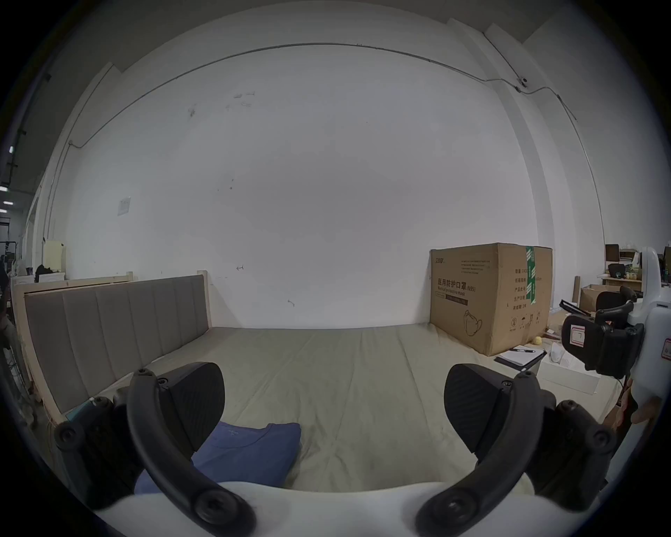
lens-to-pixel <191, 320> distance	91.2 cm
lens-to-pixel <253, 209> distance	116.2 cm
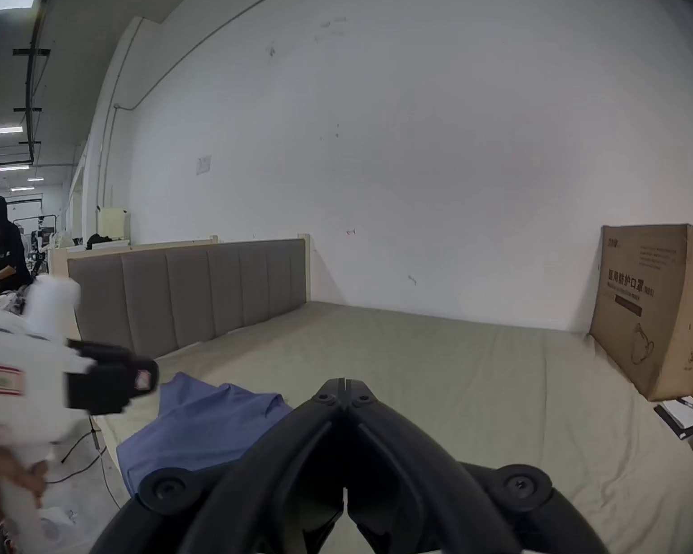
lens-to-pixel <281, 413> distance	48.2 cm
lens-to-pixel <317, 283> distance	144.2 cm
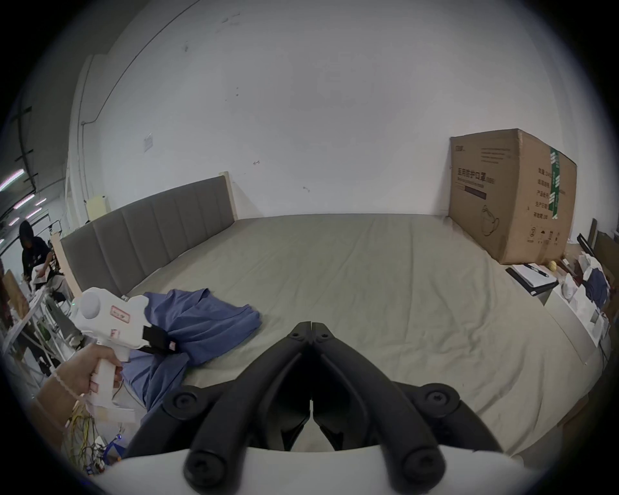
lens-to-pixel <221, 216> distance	115.1 cm
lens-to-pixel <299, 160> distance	105.5 cm
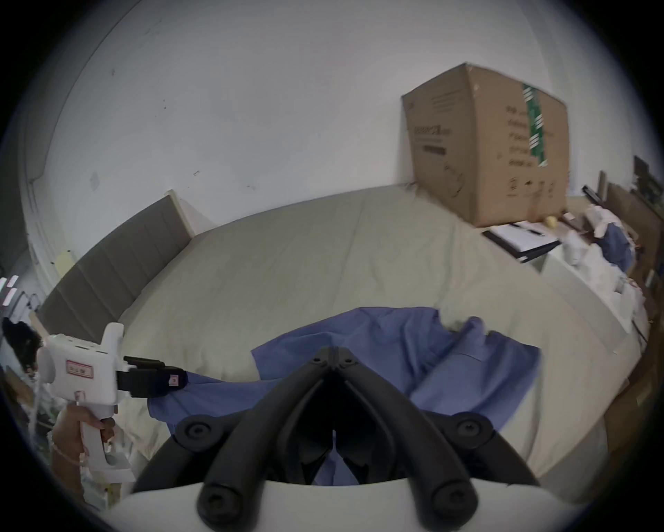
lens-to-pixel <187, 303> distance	49.5 cm
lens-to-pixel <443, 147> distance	54.2 cm
